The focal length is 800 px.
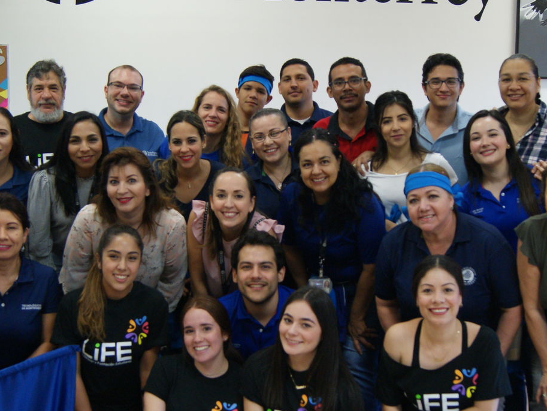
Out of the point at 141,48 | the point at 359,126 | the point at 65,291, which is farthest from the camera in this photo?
the point at 141,48

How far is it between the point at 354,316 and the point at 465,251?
0.55 meters

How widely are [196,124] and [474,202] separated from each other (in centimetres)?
125

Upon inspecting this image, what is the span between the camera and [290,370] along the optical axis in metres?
2.77

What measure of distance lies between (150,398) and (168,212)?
0.85 m

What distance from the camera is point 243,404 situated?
2817 millimetres

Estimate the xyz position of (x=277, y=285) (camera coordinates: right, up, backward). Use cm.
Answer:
(2, -31, -313)

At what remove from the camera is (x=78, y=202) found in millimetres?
3637

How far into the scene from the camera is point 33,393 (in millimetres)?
2716

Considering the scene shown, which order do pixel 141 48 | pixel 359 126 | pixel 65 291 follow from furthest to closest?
pixel 141 48 → pixel 359 126 → pixel 65 291

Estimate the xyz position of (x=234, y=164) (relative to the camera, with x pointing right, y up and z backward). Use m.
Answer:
(-0.19, 0.20, -4.02)

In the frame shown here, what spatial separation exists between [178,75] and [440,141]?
3853mm

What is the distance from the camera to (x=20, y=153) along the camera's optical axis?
374 centimetres

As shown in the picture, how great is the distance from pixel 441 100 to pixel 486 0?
3.88 meters

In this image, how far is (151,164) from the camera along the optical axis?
3.66 metres

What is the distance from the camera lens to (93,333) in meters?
2.98

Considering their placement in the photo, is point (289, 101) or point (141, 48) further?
point (141, 48)

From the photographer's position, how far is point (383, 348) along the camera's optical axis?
2927 mm

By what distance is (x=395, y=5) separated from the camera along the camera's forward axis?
7.28m

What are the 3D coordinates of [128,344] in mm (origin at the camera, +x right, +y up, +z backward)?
(-547, -523, -3020)

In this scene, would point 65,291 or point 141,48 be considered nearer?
point 65,291

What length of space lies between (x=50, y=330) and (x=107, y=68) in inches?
175
